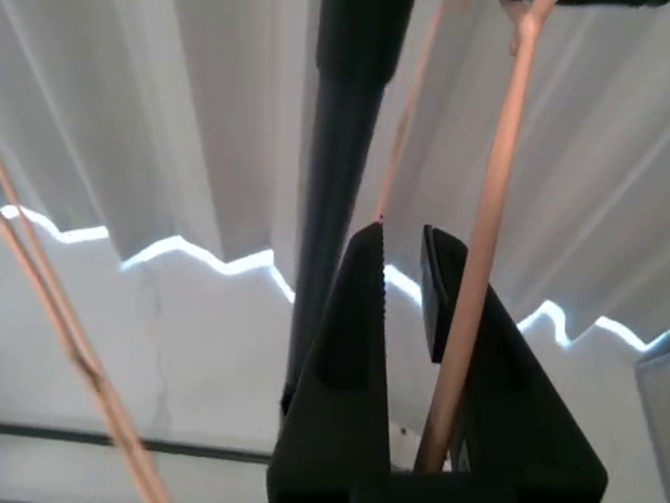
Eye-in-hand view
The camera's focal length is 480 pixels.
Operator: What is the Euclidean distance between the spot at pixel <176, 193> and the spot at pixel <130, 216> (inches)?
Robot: 5.7in.
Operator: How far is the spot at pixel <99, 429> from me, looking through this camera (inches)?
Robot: 41.0in.
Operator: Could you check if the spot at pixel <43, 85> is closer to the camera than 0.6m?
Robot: Nope.
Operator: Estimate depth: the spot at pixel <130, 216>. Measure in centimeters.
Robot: 117.7cm.
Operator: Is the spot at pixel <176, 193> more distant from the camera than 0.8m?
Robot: Yep.
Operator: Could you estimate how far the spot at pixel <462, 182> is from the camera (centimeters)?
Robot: 94.3cm.
